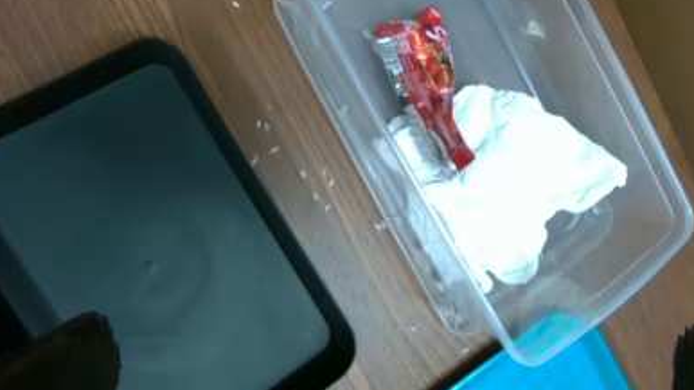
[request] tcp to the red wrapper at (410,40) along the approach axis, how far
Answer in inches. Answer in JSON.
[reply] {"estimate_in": 15.2}
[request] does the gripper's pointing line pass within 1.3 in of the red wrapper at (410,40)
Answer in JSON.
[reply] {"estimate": false}
